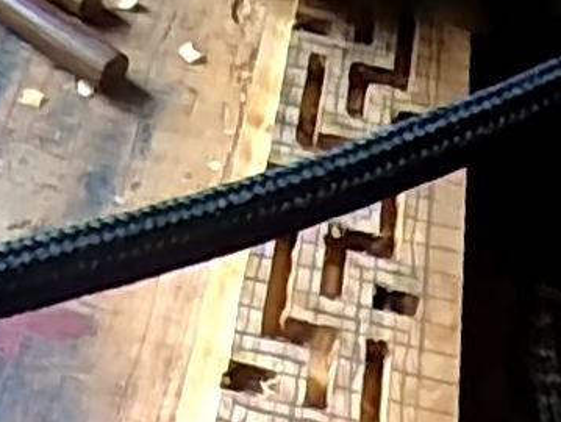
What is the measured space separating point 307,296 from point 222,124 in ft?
0.341

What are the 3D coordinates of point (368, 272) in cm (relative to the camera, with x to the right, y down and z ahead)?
(2.8, 2.0, 33.8)

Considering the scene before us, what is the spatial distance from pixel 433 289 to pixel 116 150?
131 millimetres

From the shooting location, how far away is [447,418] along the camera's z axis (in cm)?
31.3

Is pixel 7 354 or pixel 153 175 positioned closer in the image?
pixel 7 354

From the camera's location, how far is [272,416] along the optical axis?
300 millimetres

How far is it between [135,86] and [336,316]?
0.460 ft

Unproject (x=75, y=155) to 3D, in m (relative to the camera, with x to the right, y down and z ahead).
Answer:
(-0.079, -0.021, 0.383)

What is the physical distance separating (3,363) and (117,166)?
9.3 cm

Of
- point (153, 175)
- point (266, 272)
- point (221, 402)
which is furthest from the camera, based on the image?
point (153, 175)

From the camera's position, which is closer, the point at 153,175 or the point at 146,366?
the point at 146,366

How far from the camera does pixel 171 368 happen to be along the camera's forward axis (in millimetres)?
336

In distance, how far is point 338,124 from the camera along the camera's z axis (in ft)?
1.234

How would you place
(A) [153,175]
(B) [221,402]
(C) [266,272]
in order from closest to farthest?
(B) [221,402], (C) [266,272], (A) [153,175]

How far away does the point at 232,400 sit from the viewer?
0.300 m

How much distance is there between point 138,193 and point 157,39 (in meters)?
0.082

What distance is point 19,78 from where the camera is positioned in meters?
0.402

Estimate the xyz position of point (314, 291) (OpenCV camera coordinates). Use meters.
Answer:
(0.011, 0.026, 0.332)

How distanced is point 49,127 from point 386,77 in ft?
0.434

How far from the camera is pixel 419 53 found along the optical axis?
403 millimetres

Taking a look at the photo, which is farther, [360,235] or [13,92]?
[13,92]

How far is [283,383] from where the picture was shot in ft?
1.015

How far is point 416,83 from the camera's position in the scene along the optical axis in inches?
15.57
